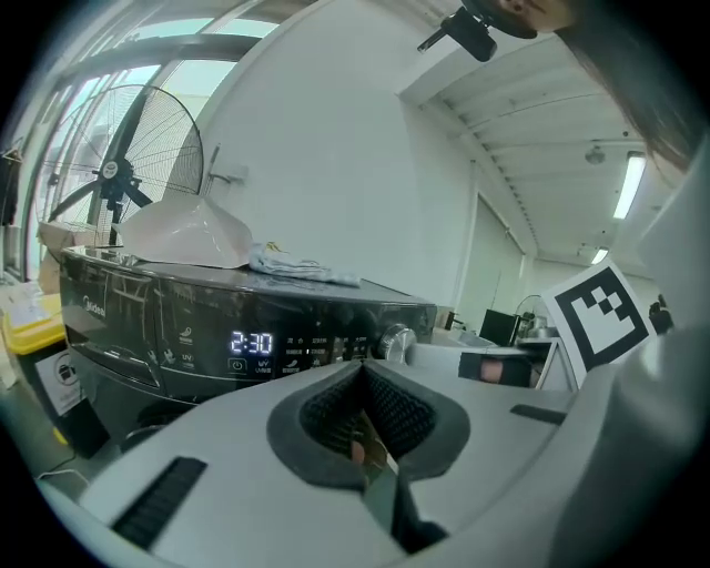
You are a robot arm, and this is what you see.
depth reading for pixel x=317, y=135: 750 millimeters
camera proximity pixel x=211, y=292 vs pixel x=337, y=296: pixel x=211, y=292
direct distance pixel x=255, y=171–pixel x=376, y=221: 741 millimeters
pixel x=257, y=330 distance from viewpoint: 141 millimeters
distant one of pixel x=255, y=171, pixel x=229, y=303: pixel x=255, y=171
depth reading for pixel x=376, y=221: 1031 millimeters
